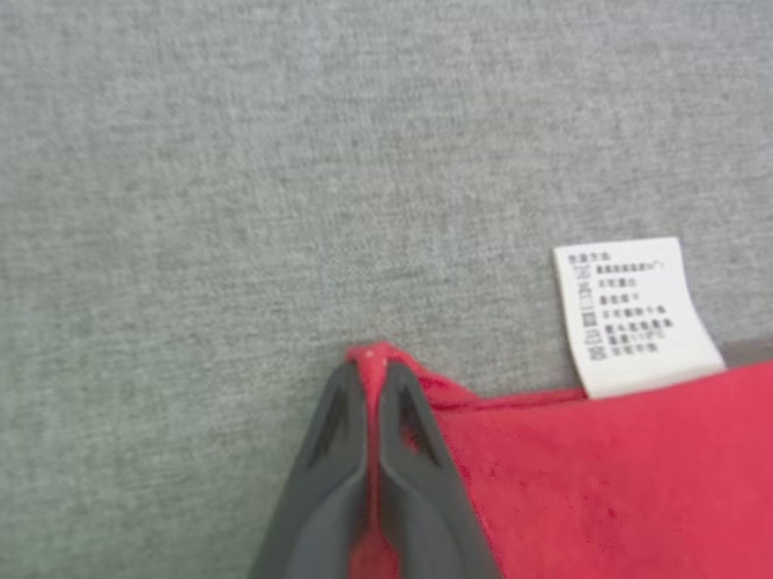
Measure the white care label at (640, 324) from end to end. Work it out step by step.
Actual span ≈ 2.9 cm
Opposite edges: (623, 241), (653, 388)
Apparent span = √((653 − 623)² + (388 − 241)²) = 150 px
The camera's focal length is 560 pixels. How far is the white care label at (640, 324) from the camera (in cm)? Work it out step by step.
Distance = focal length × actual span ÷ apparent span = 560 × 2.9 ÷ 150 = 10.8 cm
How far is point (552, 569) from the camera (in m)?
0.096
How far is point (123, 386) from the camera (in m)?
0.092
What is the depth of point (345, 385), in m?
0.092
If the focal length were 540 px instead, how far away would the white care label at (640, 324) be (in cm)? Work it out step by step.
Distance = focal length × actual span ÷ apparent span = 540 × 2.9 ÷ 150 = 10.4 cm
